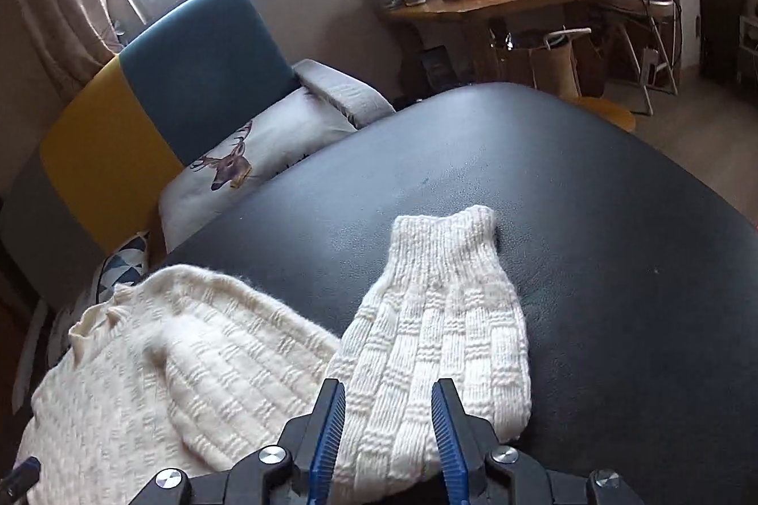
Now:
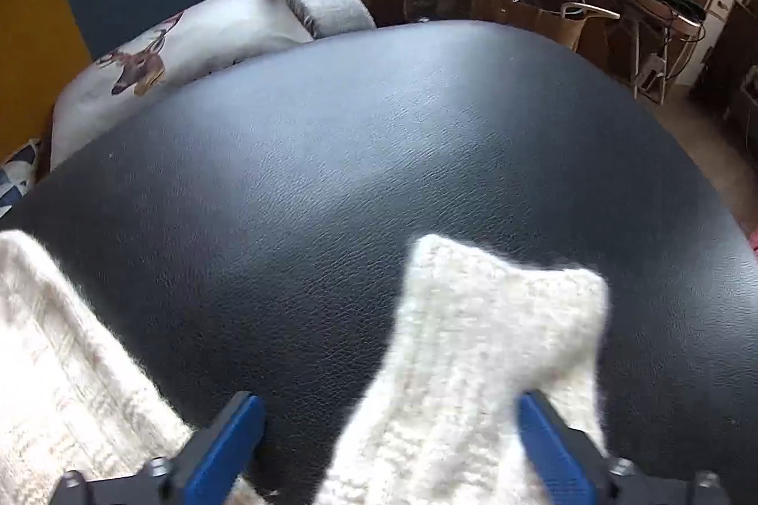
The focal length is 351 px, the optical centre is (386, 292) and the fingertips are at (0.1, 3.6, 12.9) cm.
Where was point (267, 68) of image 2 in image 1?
[328, 155]
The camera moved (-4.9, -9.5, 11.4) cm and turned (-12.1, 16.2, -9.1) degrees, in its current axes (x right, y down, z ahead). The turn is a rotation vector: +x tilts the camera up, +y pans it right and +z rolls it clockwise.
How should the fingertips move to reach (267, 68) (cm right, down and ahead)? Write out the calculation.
In image 1: (328, 155)
Lens distortion: too large to triangulate
Depth by eye ~ 19.9 cm
Right of the camera ~ -8.4 cm
Down from the camera ~ -15.8 cm
From the fingertips = (right, down, depth) - fingertips = (-8.4, -15.8, 19.9) - (0.1, 3.6, 12.9) = (-8.5, -19.4, 7.0) cm
Between the fingers? no
